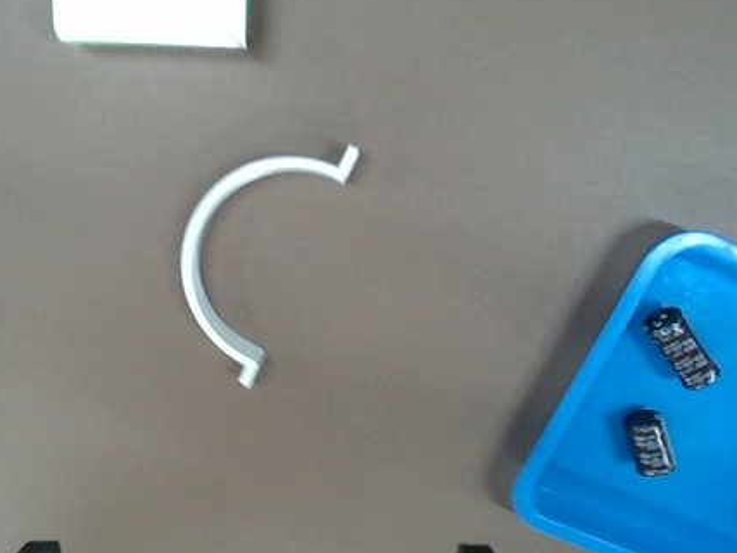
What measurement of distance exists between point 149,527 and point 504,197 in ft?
1.35

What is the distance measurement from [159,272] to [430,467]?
27.7 cm

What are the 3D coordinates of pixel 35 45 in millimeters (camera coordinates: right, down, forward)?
(-243, -168, 476)

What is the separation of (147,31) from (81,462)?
0.36 m

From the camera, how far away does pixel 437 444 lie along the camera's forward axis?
56.0cm

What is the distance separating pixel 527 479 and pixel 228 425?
0.808 ft

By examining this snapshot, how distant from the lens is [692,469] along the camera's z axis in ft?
1.88

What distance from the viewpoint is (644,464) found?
541mm

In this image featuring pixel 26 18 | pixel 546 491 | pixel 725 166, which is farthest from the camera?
pixel 546 491

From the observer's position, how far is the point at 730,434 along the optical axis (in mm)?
566

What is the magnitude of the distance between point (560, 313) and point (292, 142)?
0.25m

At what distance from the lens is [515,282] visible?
532 mm

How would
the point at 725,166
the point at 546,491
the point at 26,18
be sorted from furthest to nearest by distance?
the point at 546,491 → the point at 725,166 → the point at 26,18

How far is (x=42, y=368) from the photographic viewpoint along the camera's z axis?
0.53m

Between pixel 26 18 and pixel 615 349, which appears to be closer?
pixel 26 18

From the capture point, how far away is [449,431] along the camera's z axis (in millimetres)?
558

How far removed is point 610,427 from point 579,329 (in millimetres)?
90

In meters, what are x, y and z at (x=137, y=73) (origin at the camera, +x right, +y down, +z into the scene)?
(-0.169, -0.148, 0.485)

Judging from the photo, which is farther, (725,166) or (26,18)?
(725,166)

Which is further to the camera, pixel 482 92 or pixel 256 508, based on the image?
pixel 256 508

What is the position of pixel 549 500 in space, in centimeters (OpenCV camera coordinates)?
(15.0, 18.6, 56.0)

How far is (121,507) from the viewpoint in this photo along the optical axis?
1.841 feet

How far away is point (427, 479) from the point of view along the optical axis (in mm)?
567
